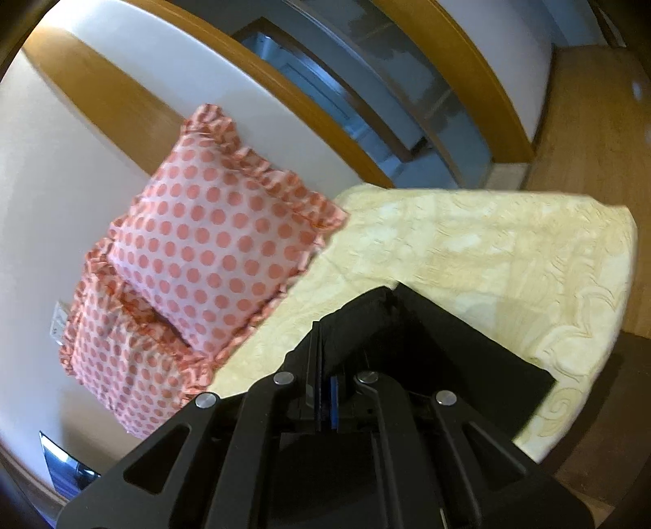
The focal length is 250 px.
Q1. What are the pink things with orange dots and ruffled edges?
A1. Pillows

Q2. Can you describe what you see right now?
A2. I see a tilted wide-angle view of a bed with a pale yellow patterned cover, two pink polka-dot pillows with ruffled edges, and a piece of black cloth by my black gripper.

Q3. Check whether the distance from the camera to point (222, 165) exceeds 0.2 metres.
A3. Yes

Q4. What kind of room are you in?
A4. A bedroom

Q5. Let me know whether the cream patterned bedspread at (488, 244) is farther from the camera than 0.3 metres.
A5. No

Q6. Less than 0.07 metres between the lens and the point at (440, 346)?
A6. No

